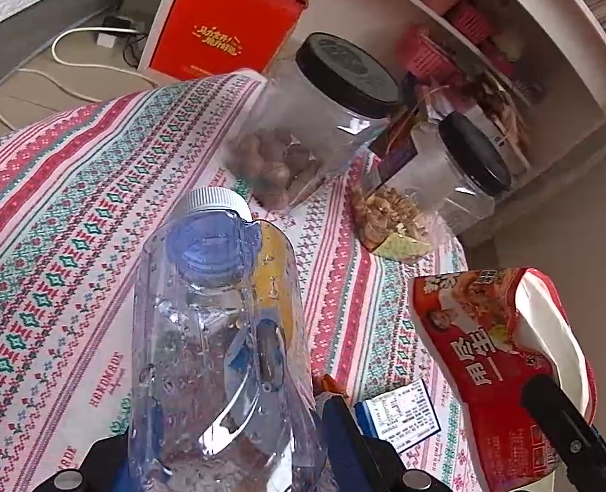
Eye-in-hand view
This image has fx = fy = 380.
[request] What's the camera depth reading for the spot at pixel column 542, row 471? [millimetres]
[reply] ~141 millimeters
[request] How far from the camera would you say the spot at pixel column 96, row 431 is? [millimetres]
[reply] ~196 millimeters
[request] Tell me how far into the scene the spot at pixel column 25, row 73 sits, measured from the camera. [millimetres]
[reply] ~617 millimeters
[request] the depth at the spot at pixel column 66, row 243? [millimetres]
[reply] ~251 millimeters
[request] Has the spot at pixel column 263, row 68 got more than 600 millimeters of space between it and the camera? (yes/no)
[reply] Yes
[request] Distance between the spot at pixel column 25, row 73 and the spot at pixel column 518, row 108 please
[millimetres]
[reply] ~1331 millimeters
